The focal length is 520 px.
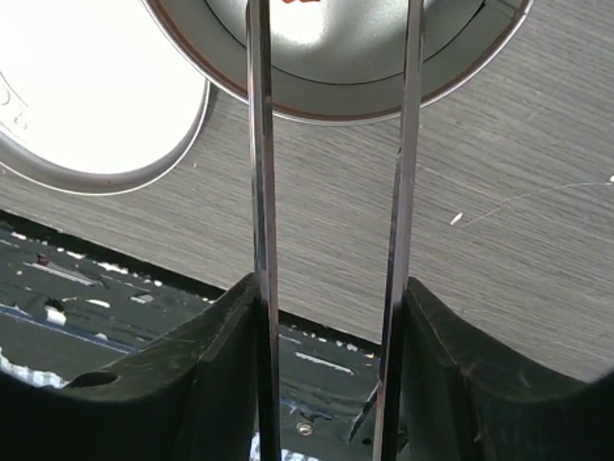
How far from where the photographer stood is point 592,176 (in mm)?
244

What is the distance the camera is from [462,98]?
0.768 feet

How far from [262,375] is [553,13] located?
0.628 ft

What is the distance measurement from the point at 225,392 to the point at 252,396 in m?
0.03

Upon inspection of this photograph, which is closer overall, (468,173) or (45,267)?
(468,173)

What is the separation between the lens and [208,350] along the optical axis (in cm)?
9.1

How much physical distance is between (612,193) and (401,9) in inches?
5.47

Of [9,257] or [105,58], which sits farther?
[9,257]

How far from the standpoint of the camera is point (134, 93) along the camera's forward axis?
25.1 cm

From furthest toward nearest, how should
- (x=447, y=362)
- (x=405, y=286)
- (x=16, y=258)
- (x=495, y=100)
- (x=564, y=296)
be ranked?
(x=16, y=258), (x=564, y=296), (x=495, y=100), (x=405, y=286), (x=447, y=362)

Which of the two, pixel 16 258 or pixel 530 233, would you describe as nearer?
pixel 530 233

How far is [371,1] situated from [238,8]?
0.188 ft

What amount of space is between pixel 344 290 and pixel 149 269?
11.4cm

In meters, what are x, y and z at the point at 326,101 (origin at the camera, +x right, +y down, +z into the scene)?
(0.008, -0.052, 0.207)

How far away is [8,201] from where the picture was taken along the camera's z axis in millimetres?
293

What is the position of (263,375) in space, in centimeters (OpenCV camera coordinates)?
(-1.1, 3.7, 13.1)

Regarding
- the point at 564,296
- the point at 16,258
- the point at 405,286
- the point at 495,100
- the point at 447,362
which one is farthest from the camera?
the point at 16,258

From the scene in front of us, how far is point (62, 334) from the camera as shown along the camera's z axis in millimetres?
337

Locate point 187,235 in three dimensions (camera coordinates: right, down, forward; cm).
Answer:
(-6.6, 0.2, 29.0)

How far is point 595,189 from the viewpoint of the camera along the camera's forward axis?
247 millimetres

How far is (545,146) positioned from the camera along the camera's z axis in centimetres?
24.0

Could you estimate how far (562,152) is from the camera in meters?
0.24

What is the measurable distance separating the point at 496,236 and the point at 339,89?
116 millimetres
